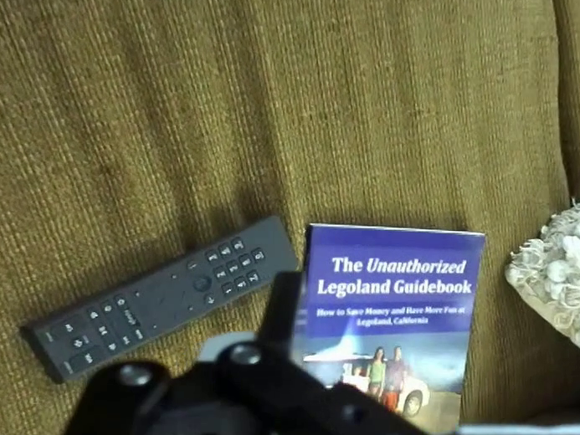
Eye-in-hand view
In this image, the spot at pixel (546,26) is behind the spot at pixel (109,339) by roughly 10.5 cm.
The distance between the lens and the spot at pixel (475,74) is 49.6 cm.
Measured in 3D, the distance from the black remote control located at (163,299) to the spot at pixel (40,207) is 9.7 cm.
